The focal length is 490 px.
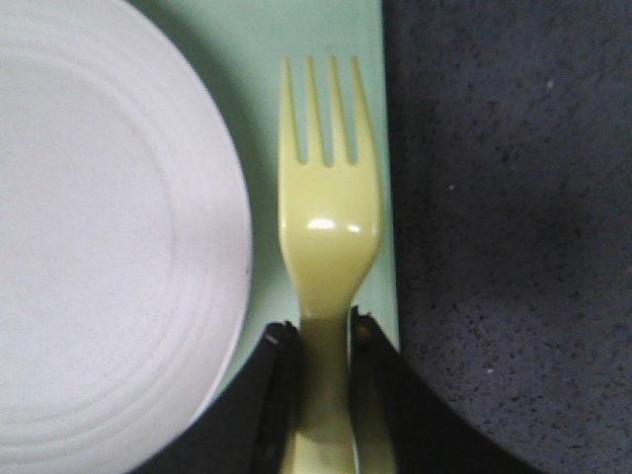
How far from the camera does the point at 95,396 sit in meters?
0.213

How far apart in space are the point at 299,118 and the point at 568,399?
0.562ft

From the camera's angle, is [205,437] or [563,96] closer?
[205,437]

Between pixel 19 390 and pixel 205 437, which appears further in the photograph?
pixel 19 390

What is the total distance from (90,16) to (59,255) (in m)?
0.099

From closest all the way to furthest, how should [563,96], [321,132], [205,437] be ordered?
1. [205,437]
2. [321,132]
3. [563,96]

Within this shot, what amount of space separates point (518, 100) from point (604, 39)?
4.1cm

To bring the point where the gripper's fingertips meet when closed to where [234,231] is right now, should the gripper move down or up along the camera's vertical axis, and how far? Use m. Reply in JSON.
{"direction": "up", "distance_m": 0.030}

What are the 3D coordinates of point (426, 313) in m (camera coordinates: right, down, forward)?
(0.048, 0.037, 0.207)

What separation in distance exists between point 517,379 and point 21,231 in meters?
0.221

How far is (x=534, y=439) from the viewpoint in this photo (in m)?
0.209

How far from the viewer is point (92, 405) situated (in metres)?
0.212

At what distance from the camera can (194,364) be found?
7.73 inches

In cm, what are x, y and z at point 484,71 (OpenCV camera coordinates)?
(7.0, -6.3, 20.1)

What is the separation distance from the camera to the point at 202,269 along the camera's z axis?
205mm

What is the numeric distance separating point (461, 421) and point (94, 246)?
0.180m

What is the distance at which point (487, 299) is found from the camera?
8.10 inches

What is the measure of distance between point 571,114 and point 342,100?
13.0 centimetres

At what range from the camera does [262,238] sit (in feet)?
0.682

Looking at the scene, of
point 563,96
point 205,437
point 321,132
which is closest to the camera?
point 205,437

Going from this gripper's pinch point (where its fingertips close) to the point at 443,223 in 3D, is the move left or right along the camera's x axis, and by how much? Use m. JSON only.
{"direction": "right", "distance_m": 0.052}

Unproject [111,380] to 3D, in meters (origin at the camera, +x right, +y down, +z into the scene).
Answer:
(-0.087, 0.067, 0.212)

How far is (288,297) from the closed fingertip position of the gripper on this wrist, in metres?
0.093

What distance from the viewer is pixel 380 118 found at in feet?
0.649

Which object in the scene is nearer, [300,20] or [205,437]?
[205,437]

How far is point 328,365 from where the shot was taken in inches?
4.24

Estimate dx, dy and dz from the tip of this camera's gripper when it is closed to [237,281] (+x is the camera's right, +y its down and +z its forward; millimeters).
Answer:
(-32, -10, 68)
